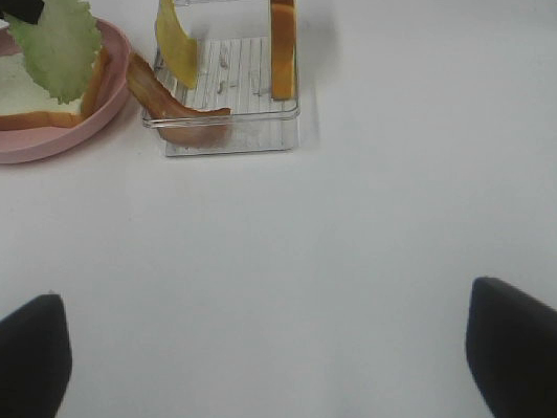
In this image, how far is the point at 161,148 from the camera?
0.469m

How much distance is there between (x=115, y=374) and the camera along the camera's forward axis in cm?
35.4

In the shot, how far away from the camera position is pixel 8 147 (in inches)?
18.95

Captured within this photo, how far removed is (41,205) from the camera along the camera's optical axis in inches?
17.56

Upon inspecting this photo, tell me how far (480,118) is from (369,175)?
0.388 ft

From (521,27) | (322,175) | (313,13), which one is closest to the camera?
(322,175)

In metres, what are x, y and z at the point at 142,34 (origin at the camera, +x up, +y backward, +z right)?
(0.199, -0.586, -0.155)

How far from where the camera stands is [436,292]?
37.3cm

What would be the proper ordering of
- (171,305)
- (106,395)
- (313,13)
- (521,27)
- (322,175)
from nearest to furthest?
(106,395)
(171,305)
(322,175)
(521,27)
(313,13)

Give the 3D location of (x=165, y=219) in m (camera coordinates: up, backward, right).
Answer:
(-0.009, -0.428, -0.093)

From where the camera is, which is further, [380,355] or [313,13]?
[313,13]

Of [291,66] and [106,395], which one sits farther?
[291,66]

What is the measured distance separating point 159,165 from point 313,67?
18.8 cm

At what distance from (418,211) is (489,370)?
30.9 centimetres

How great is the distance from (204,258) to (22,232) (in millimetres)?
159

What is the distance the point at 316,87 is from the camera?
0.511m

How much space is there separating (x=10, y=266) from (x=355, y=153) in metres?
0.296

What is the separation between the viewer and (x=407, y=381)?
13.30 inches

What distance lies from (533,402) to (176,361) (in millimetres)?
289

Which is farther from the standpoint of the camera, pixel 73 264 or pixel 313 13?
pixel 313 13

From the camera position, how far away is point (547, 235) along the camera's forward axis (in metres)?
0.394

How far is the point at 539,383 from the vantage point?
97 mm

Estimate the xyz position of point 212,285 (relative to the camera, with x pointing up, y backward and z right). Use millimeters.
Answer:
(-56, -388, -49)
